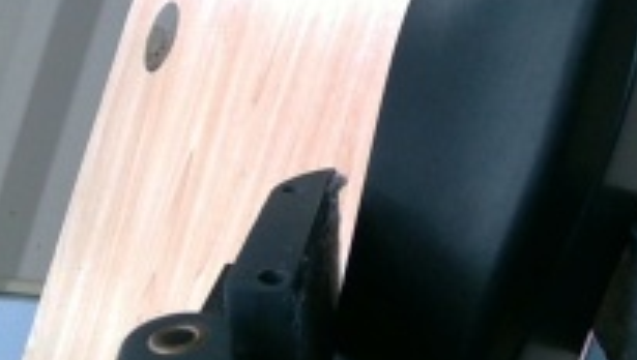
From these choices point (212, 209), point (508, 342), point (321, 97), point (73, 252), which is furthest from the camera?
point (73, 252)

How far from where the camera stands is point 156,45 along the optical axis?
464mm

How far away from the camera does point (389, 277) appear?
75 millimetres

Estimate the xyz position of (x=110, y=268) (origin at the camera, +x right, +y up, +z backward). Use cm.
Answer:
(-13.0, -5.6, -44.1)

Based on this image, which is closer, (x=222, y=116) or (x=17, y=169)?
(x=222, y=116)

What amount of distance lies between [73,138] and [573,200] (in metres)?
1.496

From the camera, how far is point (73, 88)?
1.440m

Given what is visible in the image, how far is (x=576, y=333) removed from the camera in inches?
2.80

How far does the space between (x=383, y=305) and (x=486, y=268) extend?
0.016 m

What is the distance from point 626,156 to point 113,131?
18.27 inches

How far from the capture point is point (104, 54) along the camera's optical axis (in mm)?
1463

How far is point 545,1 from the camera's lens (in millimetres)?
62

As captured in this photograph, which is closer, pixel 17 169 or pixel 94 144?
pixel 94 144

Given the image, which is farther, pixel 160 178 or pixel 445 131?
pixel 160 178

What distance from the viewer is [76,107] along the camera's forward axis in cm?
145.3

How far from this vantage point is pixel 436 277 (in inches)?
2.72

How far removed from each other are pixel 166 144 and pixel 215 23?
0.255 feet

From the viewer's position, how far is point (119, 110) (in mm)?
496

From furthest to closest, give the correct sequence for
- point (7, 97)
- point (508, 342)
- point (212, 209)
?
1. point (7, 97)
2. point (212, 209)
3. point (508, 342)

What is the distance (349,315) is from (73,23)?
145.8 cm

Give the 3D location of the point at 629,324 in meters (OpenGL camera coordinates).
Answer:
(0.039, -0.018, -0.080)

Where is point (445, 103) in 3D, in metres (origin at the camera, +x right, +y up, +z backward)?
(0.014, 0.008, -0.070)
